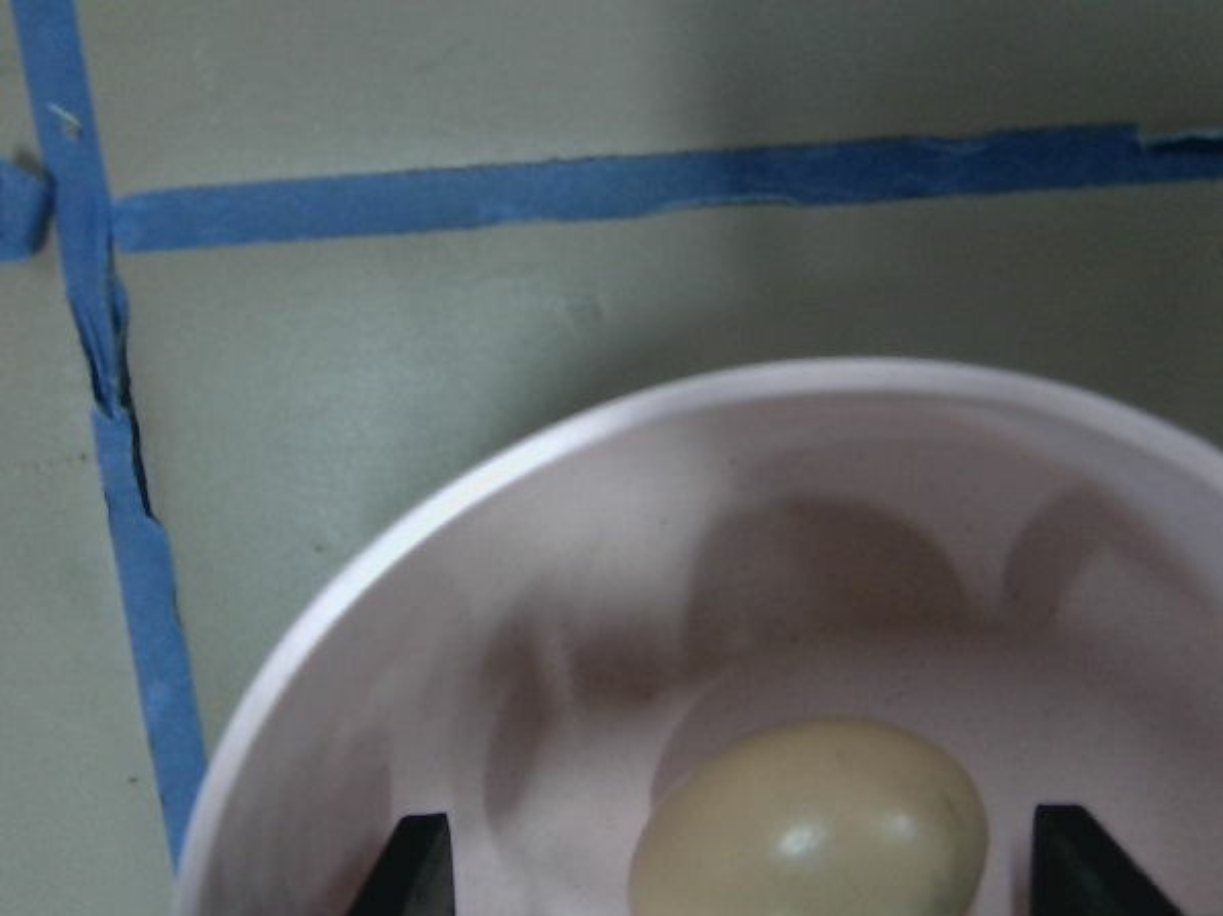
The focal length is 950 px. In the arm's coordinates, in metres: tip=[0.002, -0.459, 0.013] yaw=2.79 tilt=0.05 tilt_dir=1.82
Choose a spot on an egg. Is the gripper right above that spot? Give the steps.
Egg: at (816, 855)
Spot straight below the gripper: (734, 836)
Offset right in the picture ≈ 0.010 m
Offset up in the picture ≈ 0.007 m, ignoring height (the point only appears below the landing spot because of the viewpoint)
Picture right, in the arm's axes = (cos(yaw), sin(yaw)) = (cos(2.79), sin(2.79)) = (-0.939, 0.344)
Picture up, in the arm's axes = (-sin(yaw), cos(yaw)) = (-0.344, -0.939)
Move = offset right * picture right + offset up * picture up = 0.010 * (-0.939, 0.344) + 0.007 * (-0.344, -0.939) = (-0.012, -0.003) m
New position = tip + move = (0.002, -0.459) + (-0.012, -0.003) = (-0.010, -0.462) m
Distance to move = sqrt((-0.012)^2 + (-0.003)^2) = 0.012 m
Lined up (within 0.02 m)? 0.012 < 0.02, so yes
